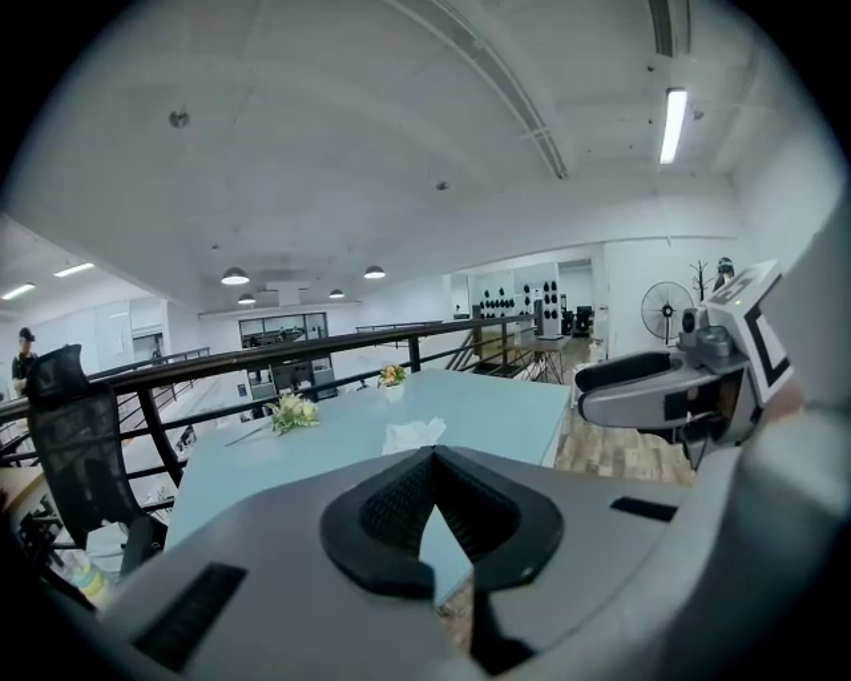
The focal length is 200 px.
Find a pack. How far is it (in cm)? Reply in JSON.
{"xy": [412, 434], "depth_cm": 42.7}
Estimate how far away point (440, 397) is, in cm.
75.9
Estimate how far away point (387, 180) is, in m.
2.71
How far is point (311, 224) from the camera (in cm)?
342.4
